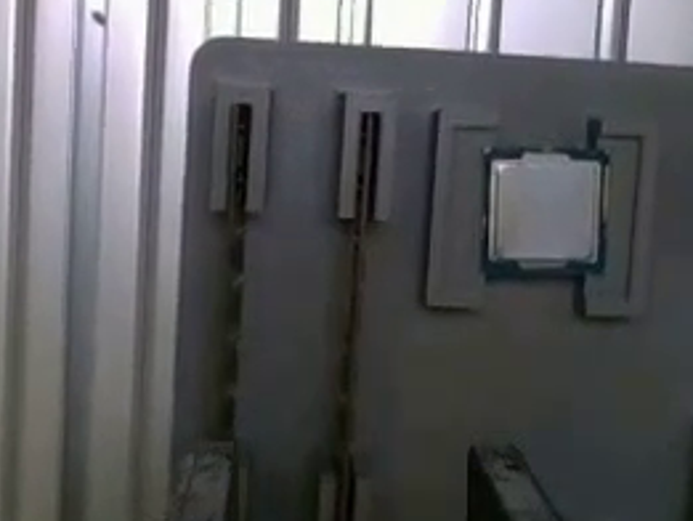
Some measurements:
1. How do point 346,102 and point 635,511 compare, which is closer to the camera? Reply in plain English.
The nearer one is point 346,102.
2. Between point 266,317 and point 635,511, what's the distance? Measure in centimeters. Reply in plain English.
Best guess: 13.0 centimeters.
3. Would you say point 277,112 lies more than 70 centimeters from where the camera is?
No
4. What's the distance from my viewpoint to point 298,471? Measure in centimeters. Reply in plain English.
The camera is 32.5 centimeters from point 298,471.
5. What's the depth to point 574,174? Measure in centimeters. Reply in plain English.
The depth is 30.7 centimeters.
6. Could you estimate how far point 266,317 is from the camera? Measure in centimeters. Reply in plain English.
Somewhere near 31.8 centimeters.
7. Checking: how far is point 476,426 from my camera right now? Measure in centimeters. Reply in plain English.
About 32.8 centimeters from the camera.
